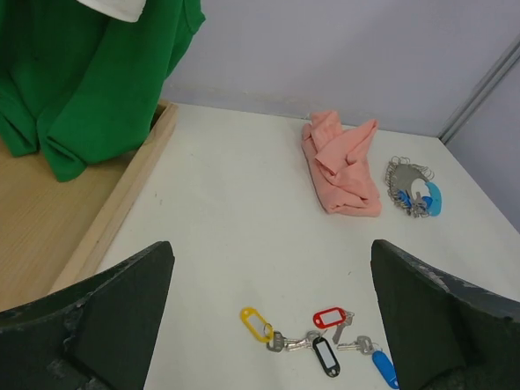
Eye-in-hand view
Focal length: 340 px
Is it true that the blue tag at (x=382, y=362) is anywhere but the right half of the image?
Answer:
No
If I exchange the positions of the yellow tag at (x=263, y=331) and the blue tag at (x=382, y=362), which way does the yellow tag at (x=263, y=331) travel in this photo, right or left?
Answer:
Right
